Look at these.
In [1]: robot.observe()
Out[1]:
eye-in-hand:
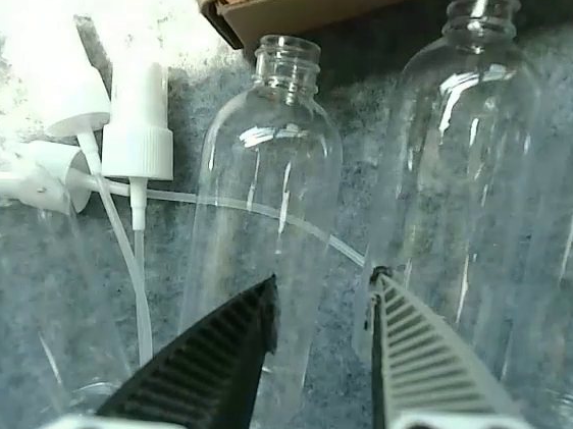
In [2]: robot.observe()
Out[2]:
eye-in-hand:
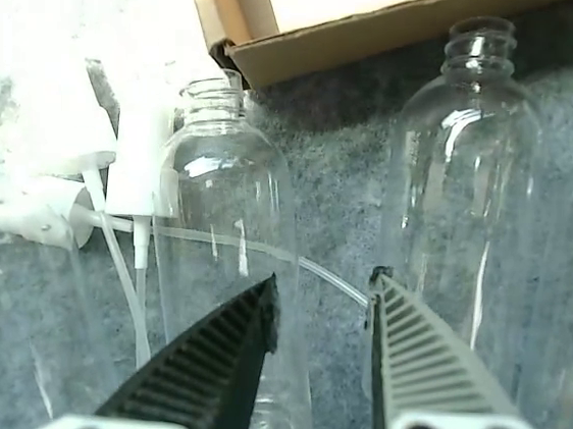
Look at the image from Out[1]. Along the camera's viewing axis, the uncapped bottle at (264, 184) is 16.0 cm out.
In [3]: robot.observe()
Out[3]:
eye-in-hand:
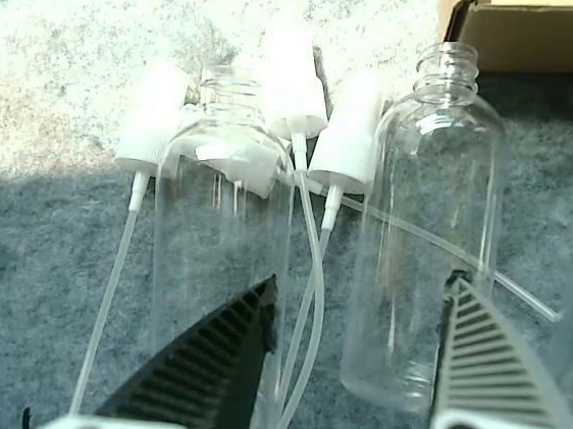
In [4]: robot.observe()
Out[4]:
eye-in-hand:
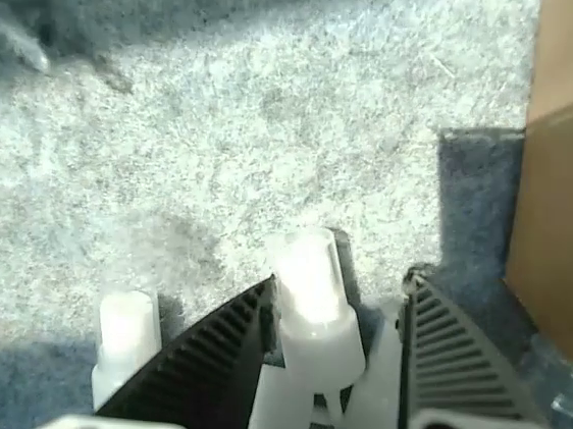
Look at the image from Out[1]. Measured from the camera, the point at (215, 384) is 9.3 cm away.
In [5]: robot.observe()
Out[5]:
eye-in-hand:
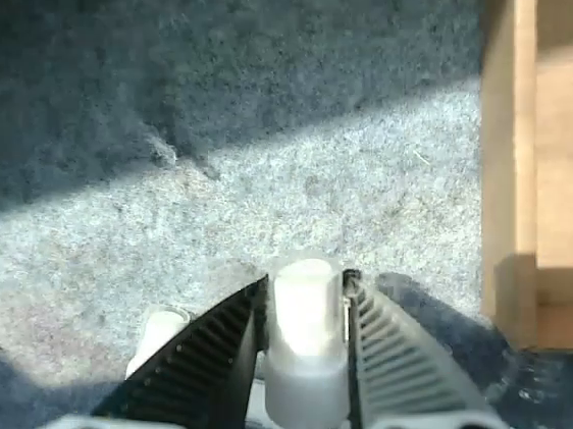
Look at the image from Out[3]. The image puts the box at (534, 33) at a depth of 14.4 cm.
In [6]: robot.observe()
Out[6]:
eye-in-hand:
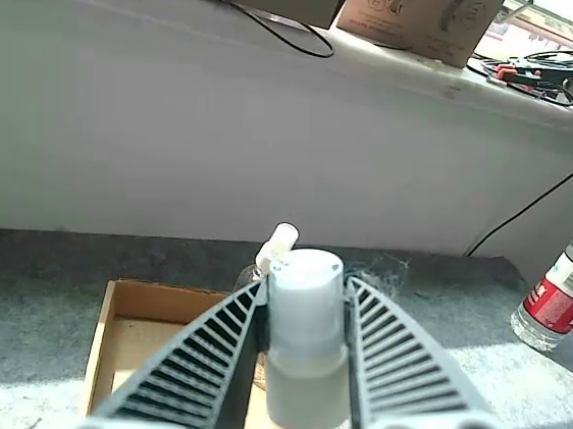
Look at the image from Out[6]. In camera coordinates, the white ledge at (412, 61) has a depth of 48.6 cm.
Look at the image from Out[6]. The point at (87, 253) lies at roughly 47.5 cm from the camera.
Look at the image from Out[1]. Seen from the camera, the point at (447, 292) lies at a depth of 15.9 cm.
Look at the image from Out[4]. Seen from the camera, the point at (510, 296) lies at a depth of 13.0 cm.
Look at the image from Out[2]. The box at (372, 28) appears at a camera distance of 12.8 cm.
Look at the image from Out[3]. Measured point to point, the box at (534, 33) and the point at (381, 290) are 9.7 cm apart.
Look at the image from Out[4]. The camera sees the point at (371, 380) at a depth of 12.6 cm.
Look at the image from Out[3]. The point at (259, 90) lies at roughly 18.8 cm from the camera.
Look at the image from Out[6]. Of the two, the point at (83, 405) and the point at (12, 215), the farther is the point at (12, 215).
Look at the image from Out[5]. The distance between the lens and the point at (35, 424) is 21.6 cm.
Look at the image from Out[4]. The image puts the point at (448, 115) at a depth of 11.4 cm.
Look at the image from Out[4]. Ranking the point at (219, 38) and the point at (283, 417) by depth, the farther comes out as the point at (283, 417).
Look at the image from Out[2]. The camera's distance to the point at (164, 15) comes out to 16.6 cm.
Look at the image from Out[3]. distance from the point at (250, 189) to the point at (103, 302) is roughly 7.7 cm
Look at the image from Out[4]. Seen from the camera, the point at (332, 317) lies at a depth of 12.3 cm.
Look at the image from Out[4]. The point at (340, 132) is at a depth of 11.8 cm.
